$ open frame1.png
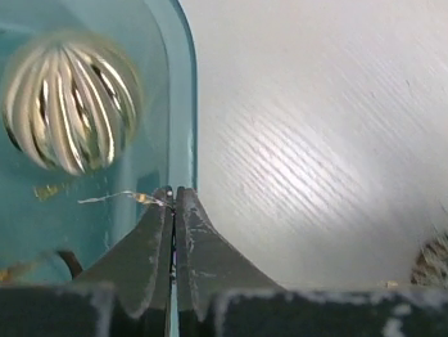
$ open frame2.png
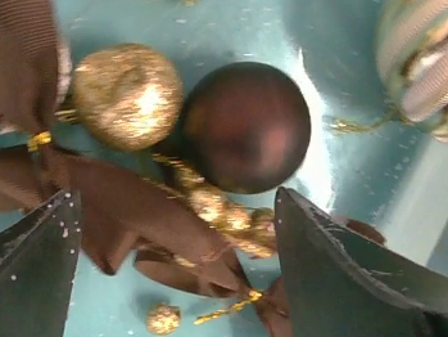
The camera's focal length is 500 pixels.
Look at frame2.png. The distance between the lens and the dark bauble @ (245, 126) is 164 mm.
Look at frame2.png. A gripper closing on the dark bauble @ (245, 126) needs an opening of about 46 mm.
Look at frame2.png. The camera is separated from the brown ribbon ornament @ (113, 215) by 169 mm.
